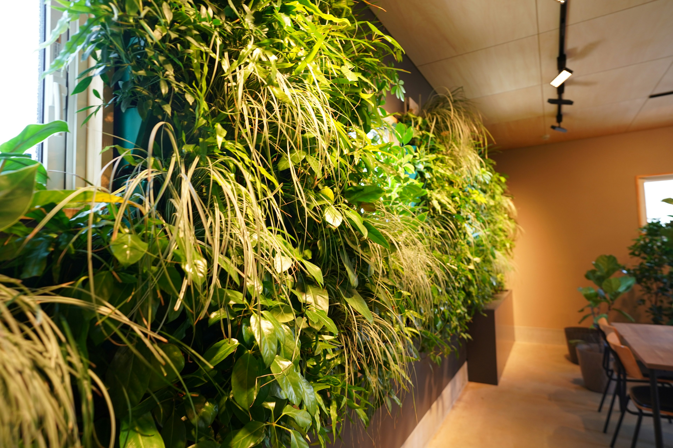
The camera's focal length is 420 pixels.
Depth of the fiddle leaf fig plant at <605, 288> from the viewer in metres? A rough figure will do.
roughly 3.6 meters
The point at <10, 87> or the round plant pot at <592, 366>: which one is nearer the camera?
the point at <10, 87>
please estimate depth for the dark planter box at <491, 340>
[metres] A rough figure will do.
roughly 3.0 meters
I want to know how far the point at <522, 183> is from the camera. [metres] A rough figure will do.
roughly 4.4 meters
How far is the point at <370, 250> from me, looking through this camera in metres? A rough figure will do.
roughly 1.4 meters
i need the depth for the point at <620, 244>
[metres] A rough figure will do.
roughly 3.9 meters
